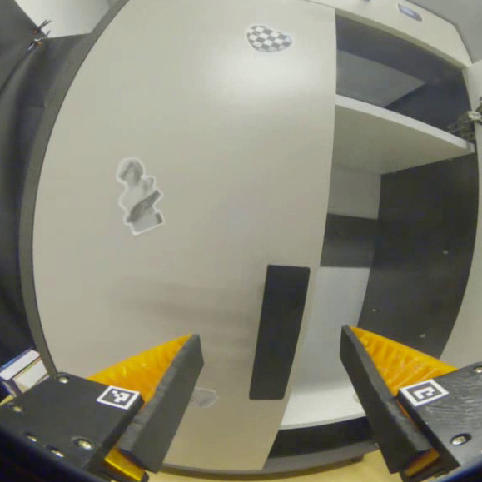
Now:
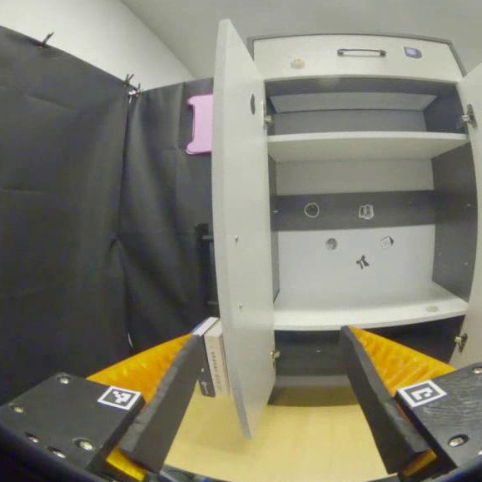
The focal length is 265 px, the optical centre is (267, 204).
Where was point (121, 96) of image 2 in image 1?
[23, 41]
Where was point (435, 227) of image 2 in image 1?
[370, 272]
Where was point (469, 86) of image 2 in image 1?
out of view
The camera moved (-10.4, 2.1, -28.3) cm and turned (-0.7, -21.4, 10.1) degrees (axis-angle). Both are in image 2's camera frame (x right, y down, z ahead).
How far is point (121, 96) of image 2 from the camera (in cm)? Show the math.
In image 1: (23, 41)
Lens distortion: too large to triangulate
Depth ≈ 107.4 cm
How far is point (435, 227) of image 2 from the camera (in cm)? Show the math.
In image 1: (370, 272)
Lens distortion: too large to triangulate
Depth ≈ 69.5 cm
